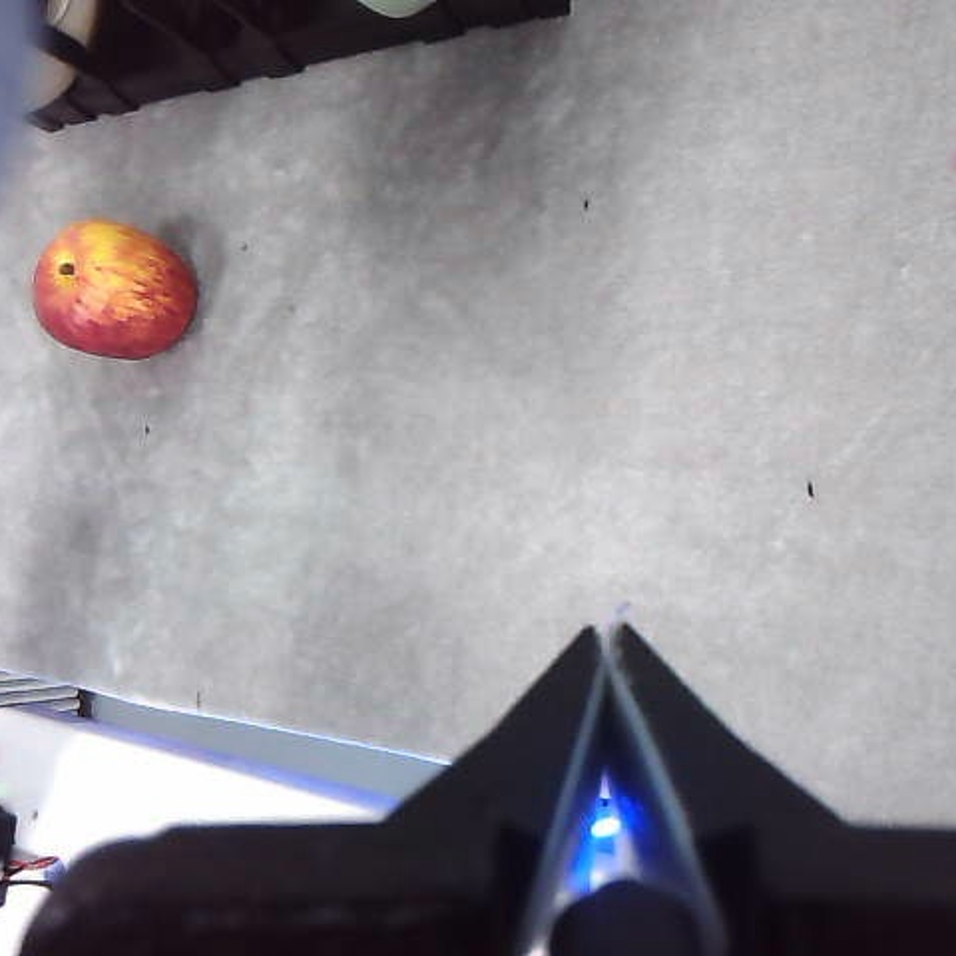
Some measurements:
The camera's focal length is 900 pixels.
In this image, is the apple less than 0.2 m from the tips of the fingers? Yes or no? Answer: No.
